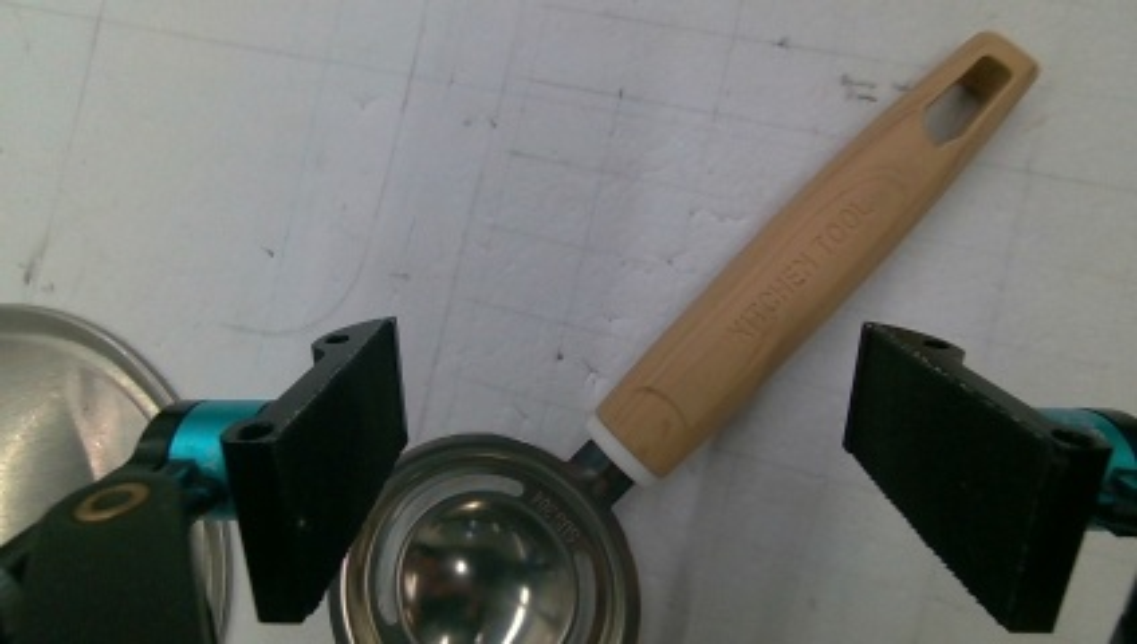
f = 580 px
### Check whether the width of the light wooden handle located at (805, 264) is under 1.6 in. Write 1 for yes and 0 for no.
1

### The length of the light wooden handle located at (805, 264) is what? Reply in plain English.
The longest visible dimension of the light wooden handle located at (805, 264) is 4.7 in.

